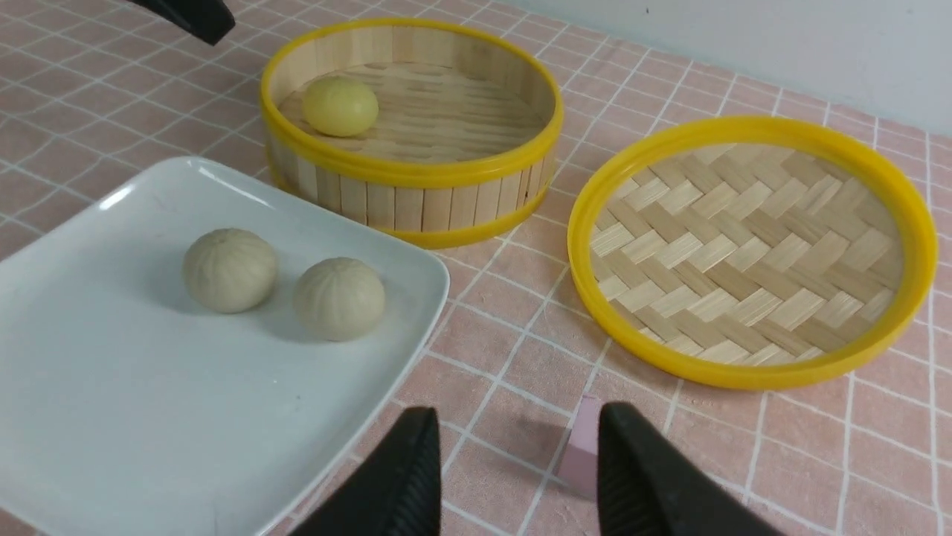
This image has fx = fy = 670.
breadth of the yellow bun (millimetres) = 54
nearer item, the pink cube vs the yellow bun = pink cube
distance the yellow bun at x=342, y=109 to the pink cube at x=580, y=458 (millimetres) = 303
